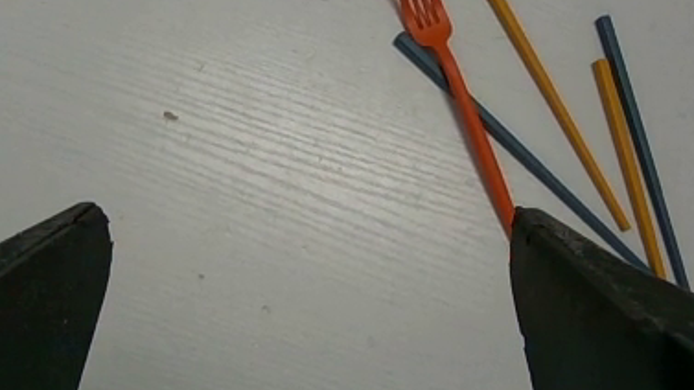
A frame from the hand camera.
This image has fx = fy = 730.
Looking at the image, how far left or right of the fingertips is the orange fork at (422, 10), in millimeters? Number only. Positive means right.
+52

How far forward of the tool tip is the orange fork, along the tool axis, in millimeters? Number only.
218

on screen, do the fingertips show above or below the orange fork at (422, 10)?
below

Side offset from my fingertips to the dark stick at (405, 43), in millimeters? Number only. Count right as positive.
+43

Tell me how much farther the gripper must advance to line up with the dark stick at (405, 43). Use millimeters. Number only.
202

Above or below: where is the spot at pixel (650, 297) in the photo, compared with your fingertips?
below

